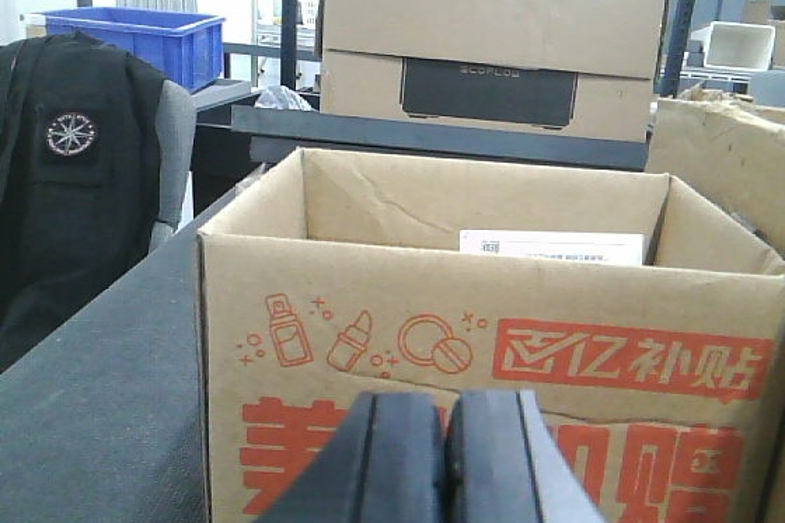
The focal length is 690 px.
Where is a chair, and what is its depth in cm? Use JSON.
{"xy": [173, 156], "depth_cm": 117.2}
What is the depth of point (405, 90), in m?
0.907
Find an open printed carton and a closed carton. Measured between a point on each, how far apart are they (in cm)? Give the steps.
Open printed carton: at (491, 370), depth ≈ 23.8 cm
Closed carton: at (491, 52), depth ≈ 88.0 cm
Offset in the image plane ≈ 28.9 cm
Depth offset = 88.0 - 23.8 = 64.2 cm
Distance = √(offset in the image plane² + depth offset²) = √(28.9² + 64.2²) = 70.4 cm
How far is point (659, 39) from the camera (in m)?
0.892
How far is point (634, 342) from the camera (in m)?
0.230
